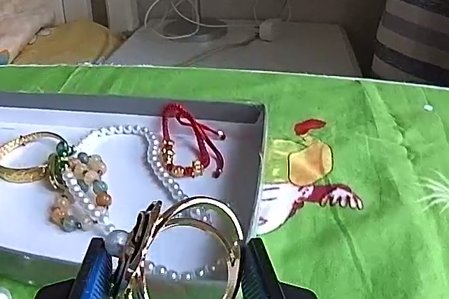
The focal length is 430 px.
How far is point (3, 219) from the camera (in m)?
0.27
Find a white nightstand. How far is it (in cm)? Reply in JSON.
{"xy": [320, 49], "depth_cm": 86.6}
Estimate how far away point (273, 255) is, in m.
0.23
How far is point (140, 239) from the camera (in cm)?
11.2
